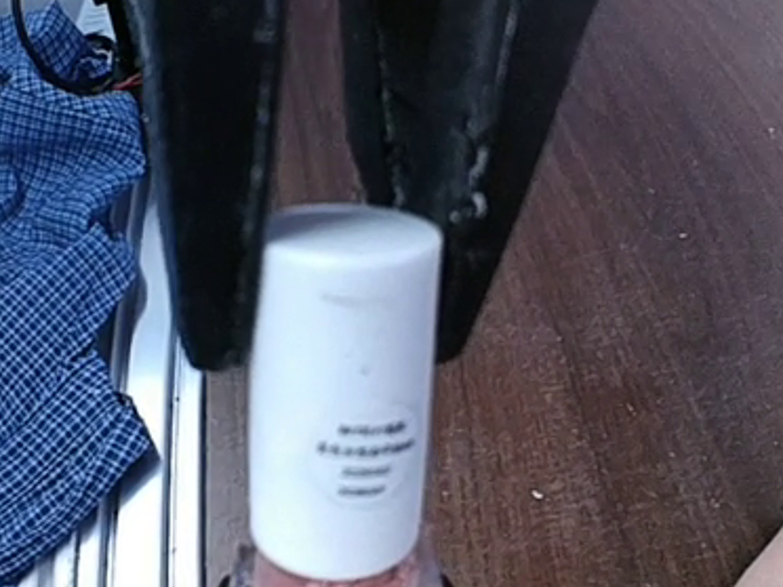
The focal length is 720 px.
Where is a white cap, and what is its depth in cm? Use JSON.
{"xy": [342, 350], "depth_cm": 5.4}
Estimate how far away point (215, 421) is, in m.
0.342
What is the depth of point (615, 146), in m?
0.456
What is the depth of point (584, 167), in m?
0.445
